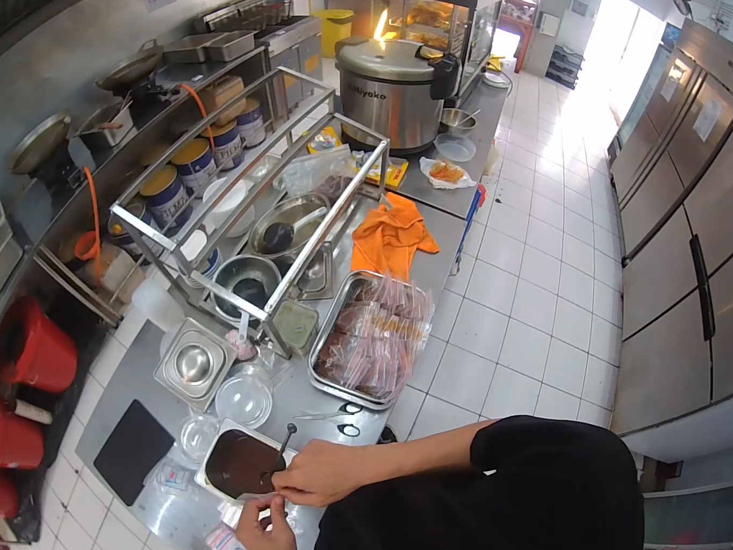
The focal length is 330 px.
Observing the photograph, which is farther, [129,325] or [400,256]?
[129,325]

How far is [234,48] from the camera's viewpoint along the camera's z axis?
1.743 meters

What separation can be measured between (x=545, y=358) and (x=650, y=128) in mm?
2156

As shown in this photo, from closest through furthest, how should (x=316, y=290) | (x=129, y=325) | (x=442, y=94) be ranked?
(x=316, y=290) < (x=442, y=94) < (x=129, y=325)

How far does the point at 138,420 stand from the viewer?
0.627 metres

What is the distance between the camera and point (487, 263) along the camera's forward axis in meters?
1.967

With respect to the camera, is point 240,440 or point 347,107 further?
point 347,107

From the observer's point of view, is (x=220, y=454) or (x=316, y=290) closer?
(x=220, y=454)

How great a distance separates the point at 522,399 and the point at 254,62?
2.814 m

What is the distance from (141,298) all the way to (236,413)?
1.236ft

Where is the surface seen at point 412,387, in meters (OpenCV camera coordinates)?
(0.231, 0.548, 1.543)

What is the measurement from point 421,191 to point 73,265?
2181mm

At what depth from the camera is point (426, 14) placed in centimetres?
105.5

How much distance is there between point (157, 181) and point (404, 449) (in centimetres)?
222.0

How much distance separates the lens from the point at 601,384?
5.198 feet

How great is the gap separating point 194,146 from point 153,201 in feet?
1.588

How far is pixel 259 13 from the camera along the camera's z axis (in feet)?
6.849

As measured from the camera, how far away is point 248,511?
0.339 metres

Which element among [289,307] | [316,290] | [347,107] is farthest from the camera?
[347,107]

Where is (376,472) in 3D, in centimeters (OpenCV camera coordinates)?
(1.5, 25.3, 36.9)

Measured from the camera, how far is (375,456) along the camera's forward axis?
15.30 inches

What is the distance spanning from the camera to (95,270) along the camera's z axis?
1.553 meters

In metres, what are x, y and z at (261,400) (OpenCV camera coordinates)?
(-0.236, 0.283, 0.680)
